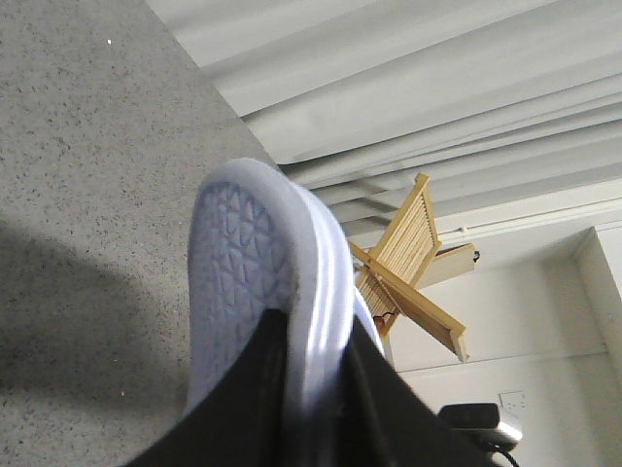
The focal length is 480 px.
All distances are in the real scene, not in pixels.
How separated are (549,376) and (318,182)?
1208mm

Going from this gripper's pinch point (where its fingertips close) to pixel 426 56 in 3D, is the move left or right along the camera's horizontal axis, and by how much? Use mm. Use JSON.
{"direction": "right", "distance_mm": 170}

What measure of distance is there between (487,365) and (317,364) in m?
1.88

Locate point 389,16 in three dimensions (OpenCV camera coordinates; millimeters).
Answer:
(104, -266, 648)

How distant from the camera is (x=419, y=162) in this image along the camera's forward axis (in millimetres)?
1019

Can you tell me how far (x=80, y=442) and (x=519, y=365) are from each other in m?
1.72

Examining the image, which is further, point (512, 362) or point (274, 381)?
point (512, 362)

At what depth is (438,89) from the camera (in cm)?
77.7

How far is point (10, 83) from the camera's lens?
340 millimetres

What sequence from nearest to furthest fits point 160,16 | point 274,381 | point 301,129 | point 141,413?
point 274,381 < point 141,413 < point 160,16 < point 301,129

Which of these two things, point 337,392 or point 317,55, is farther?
point 317,55

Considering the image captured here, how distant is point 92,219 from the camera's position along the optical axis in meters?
0.39

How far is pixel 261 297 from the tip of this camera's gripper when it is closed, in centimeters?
1.8

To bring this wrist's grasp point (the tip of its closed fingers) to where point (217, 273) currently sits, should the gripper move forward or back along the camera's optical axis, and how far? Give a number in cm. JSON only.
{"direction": "forward", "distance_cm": 3.0}

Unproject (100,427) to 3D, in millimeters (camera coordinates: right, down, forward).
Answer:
(-155, 157, 356)

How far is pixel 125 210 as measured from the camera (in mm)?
438

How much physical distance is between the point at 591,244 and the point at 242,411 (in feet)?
5.61

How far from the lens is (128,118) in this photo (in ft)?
1.55

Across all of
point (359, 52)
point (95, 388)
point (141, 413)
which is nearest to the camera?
point (95, 388)

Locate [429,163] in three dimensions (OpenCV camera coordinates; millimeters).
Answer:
(252, -108, 1029)

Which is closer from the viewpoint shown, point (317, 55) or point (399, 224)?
point (317, 55)

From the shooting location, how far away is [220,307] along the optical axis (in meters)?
0.14

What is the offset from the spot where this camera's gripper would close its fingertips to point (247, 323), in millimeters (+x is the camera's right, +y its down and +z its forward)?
(-17, -3, 14)

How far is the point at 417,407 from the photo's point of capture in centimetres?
7.7

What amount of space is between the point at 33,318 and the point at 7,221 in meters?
0.07

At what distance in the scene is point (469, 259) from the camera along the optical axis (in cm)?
162.6

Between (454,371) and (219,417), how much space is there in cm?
190.5
